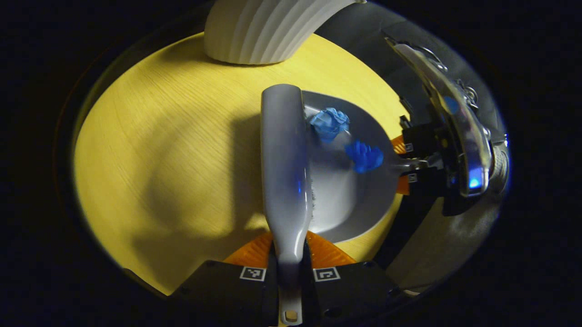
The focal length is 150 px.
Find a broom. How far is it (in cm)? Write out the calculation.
Pixel: (286, 154)
Endpoints: (264, 205), (310, 204)
Span in the image = √((310 − 264)² + (205 − 204)²) = 46 px
Physical span ≈ 3.0 cm
Depth = focal length × physical span / span in the image = 150 × 3.0 / 46 = 9.8 cm
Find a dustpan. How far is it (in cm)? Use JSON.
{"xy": [346, 200], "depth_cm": 19.0}
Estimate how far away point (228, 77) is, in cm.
16.9
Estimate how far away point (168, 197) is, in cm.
12.5
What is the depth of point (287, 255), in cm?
8.1
